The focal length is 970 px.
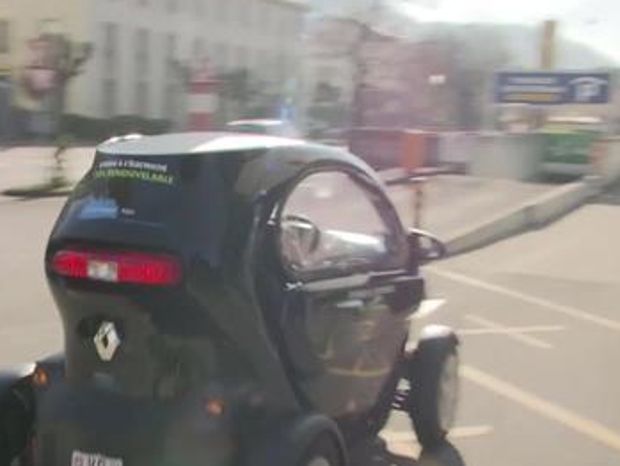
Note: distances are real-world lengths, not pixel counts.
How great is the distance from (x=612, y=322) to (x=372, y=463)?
522cm

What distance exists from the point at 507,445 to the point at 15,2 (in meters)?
56.9

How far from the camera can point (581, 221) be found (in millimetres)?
19685

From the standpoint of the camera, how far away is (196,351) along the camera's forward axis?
352cm

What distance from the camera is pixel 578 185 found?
2327 centimetres

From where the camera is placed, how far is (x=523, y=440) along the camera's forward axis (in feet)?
18.7

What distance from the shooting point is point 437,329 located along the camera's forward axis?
551 cm

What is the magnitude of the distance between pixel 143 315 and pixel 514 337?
227 inches

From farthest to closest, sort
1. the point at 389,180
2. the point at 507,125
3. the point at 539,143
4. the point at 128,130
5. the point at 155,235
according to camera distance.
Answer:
the point at 128,130, the point at 507,125, the point at 539,143, the point at 389,180, the point at 155,235

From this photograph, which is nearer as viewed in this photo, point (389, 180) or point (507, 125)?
point (389, 180)

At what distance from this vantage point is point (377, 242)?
494 centimetres

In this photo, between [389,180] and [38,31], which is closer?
[389,180]

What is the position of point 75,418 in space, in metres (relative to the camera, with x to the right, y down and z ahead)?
(-0.88, 0.70, 3.56)

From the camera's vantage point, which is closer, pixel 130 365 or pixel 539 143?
pixel 130 365

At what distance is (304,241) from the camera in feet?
14.6

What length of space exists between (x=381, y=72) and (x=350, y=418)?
139 ft

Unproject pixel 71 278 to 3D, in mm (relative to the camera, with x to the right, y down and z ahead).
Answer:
(-895, 170, 3583)

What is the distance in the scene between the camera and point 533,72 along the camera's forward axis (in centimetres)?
3681

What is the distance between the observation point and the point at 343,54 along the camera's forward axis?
53.6m

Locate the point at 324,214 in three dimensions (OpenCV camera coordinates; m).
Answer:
(0.08, -0.10, 5.26)

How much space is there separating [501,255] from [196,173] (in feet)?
36.7

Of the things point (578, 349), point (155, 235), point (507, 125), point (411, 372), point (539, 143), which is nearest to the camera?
point (155, 235)

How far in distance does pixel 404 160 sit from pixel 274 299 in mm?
20976
